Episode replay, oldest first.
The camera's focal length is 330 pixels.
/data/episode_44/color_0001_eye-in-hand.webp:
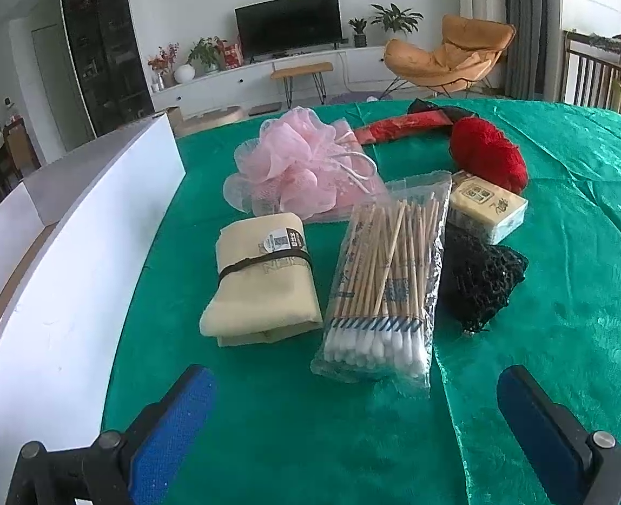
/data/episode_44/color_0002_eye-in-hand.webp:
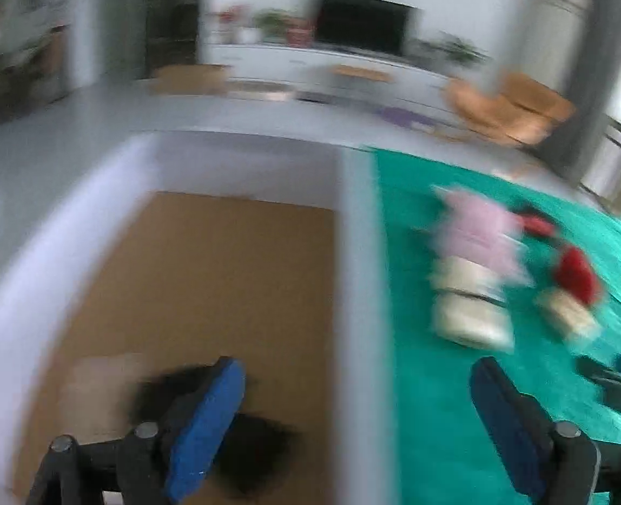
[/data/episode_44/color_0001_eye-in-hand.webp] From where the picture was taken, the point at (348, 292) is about 18.6 cm away.
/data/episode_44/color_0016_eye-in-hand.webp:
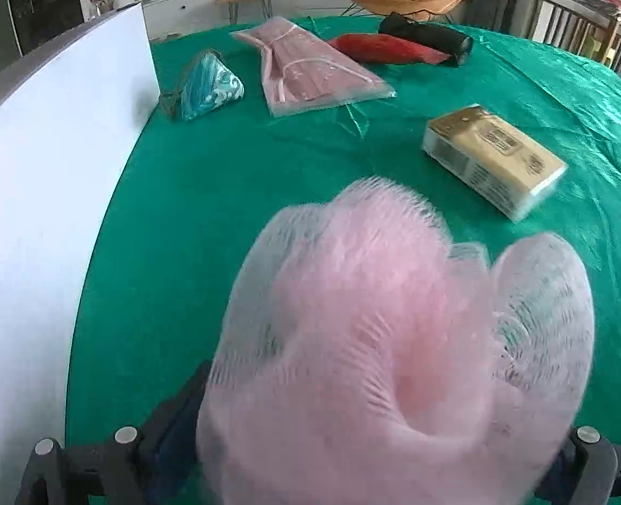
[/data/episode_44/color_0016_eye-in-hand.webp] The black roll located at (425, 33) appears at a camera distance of 28.6 cm.
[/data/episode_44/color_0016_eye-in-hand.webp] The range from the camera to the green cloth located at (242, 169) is 18.8 cm.
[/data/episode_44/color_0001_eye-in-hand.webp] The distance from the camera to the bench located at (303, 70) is 232.3 cm.
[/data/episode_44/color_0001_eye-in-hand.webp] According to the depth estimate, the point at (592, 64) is 133.6 cm from the camera.
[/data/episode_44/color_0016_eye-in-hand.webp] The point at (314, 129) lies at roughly 21.0 cm from the camera.
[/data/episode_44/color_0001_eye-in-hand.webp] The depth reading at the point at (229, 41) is 244.1 cm.
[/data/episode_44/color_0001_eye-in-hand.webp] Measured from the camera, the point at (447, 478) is 11.9 cm away.
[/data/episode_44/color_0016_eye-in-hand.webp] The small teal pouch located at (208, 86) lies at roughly 21.9 cm from the camera.
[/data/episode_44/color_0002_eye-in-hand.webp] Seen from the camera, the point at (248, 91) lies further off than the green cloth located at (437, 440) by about 225.5 cm.
